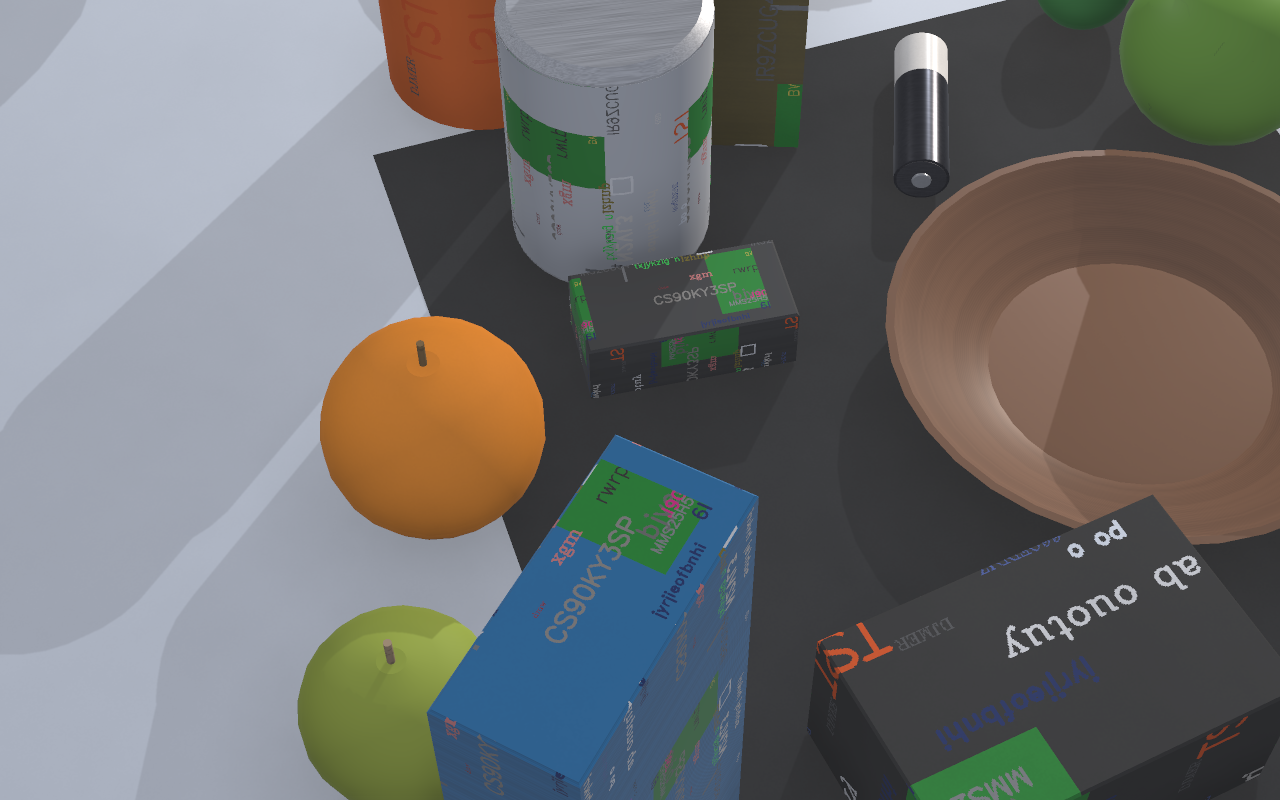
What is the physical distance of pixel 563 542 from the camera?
46.2 cm

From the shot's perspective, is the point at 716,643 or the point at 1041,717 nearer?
the point at 716,643

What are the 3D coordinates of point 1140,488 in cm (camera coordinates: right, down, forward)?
(16.9, 3.0, 66.7)

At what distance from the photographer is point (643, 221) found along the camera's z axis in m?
0.699

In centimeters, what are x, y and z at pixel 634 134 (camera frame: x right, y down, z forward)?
(-0.2, -8.9, 66.3)

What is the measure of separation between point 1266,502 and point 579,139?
25.6 centimetres

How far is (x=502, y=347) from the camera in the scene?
0.641 metres

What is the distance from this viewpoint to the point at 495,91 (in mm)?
757

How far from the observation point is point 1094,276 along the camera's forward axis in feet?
2.382

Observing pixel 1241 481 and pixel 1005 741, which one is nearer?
pixel 1005 741

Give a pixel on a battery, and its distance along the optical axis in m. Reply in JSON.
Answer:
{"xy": [921, 115], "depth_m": 0.753}

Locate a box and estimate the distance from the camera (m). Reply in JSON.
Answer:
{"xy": [683, 318], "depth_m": 0.686}

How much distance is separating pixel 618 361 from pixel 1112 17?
0.266m

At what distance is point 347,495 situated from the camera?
0.636 metres

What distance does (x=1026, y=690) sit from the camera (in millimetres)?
564

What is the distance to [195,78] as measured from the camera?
31.52 inches

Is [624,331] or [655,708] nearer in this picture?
[655,708]

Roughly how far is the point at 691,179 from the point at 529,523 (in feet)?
0.445

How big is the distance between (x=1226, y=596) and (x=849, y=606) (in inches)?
4.83
